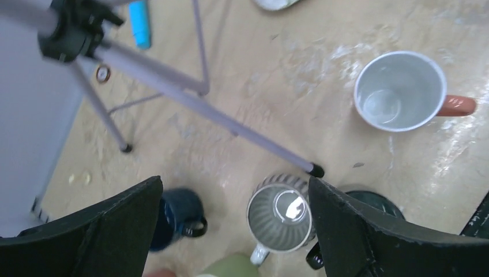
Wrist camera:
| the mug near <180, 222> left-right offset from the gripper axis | 90 millimetres to the left |
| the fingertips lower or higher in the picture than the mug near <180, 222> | Higher |
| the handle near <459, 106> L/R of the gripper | Right |
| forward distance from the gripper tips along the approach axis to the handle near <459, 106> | 107 millimetres |
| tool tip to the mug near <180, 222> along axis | 71 millimetres |
